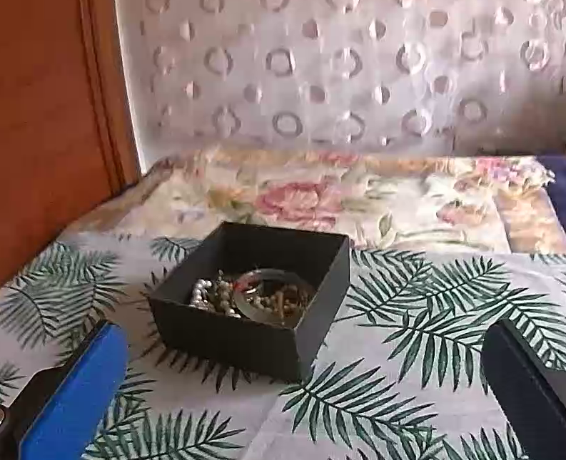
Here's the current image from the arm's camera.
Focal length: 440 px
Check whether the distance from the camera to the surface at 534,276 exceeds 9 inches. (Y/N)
Y
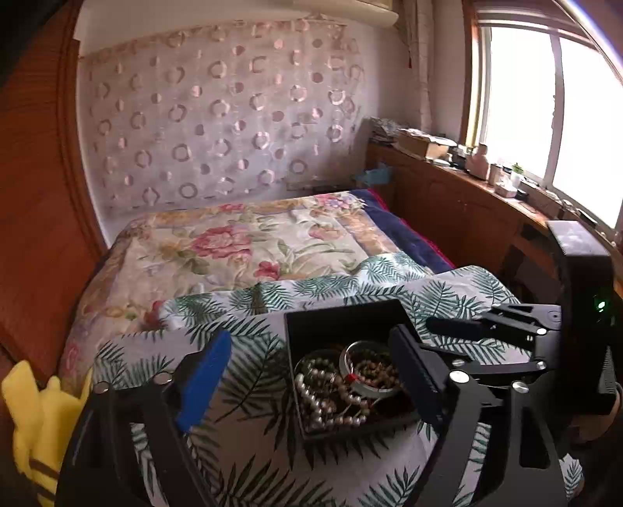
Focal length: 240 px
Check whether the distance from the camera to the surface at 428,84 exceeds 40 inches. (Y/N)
Y
